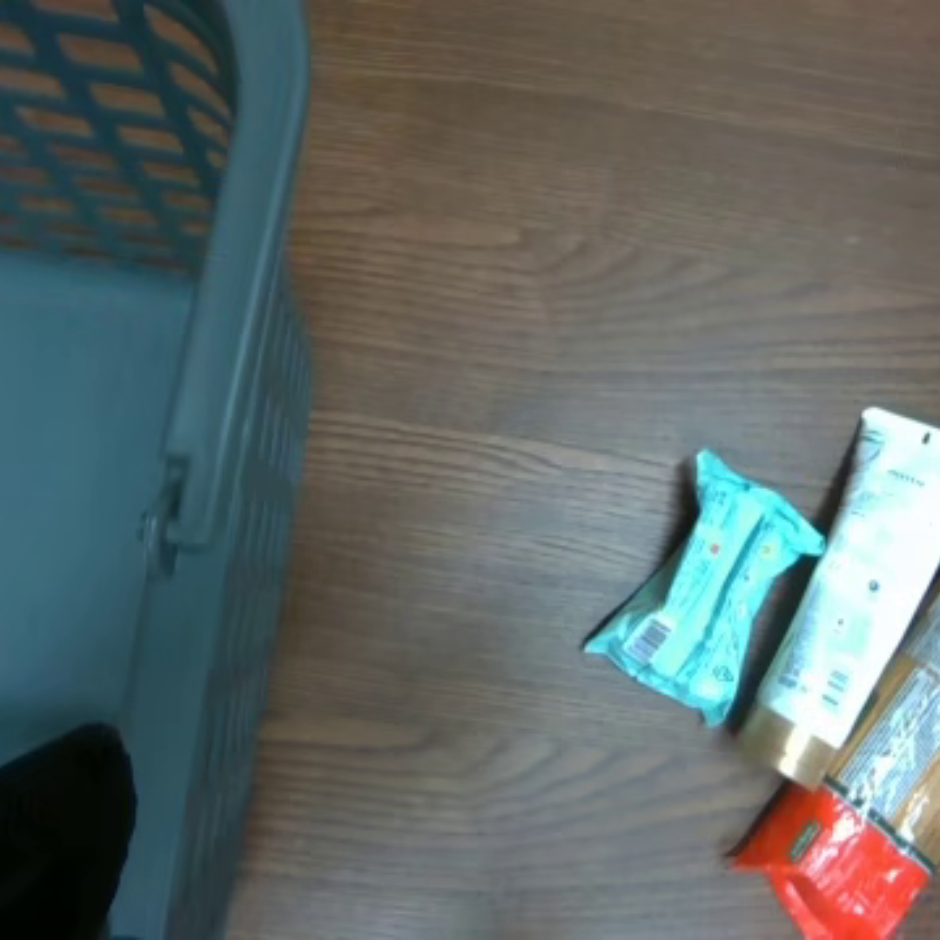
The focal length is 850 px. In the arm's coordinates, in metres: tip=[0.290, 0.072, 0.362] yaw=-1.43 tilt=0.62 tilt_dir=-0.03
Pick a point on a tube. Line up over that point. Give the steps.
Tube: pixel (923, 468)
Spot straight below the gripper: (482, 637)
Offset right in the image ≈ 0.238 m
Offset up in the image ≈ 0.092 m
Image right, in the arm's axes = (cos(yaw), sin(yaw)) = (cos(-1.43), sin(-1.43)) = (0.140, -0.990)
Image up, in the arm's axes = (-sin(yaw), cos(yaw)) = (0.990, 0.140)
Move = offset right × image right + offset up × image up = 0.238 × (0.140, -0.990) + 0.092 × (0.990, 0.140) = (0.124, -0.223) m
Goal = tip + move = (0.290, 0.072) + (0.124, -0.223) = (0.414, -0.151) m
Length of the move = √(0.124² + (-0.223)²) = 0.255 m
Already lined up (within 0.02 m)? 0.255 ≥ 0.02, so no
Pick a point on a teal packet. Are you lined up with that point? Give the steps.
Teal packet: pixel (674, 638)
Spot straight below the gripper: (482, 637)
Offset right in the image ≈ 0.097 m
Offset up in the image ≈ 0.000 m
Image right, in the arm's axes = (cos(yaw), sin(yaw)) = (cos(-1.43), sin(-1.43)) = (0.140, -0.990)
Image up, in the arm's axes = (-sin(yaw), cos(yaw)) = (0.990, 0.140)
Move = offset right × image right + offset up × image up = 0.097 × (0.140, -0.990) + 0.000 × (0.990, 0.140) = (0.014, -0.096) m
Goal = tip + move = (0.290, 0.072) + (0.014, -0.096) = (0.304, -0.024) m
Length of the move = √(0.014² + (-0.096)²) = 0.097 m
Lined up (within 0.02 m)? 0.097 ≥ 0.02, so no
